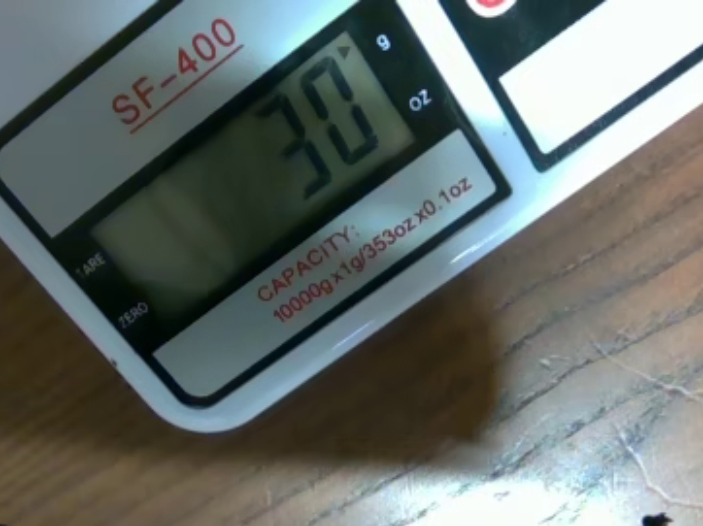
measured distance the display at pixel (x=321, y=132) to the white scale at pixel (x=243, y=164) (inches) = 0.5
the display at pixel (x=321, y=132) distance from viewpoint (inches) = 4.0
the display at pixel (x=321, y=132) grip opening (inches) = 0.8
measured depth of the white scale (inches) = 4.0
